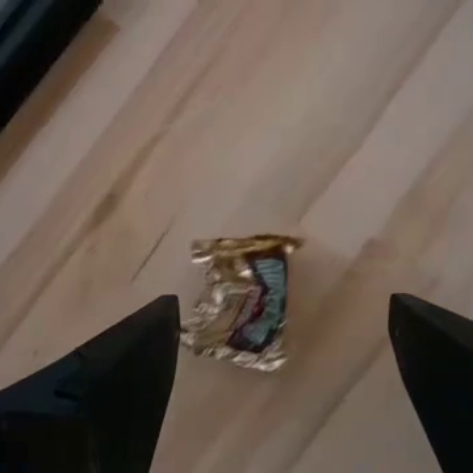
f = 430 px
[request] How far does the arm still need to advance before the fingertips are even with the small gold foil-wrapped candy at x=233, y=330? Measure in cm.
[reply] 1.9 centimeters.
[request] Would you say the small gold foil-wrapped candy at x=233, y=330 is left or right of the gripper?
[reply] Left.
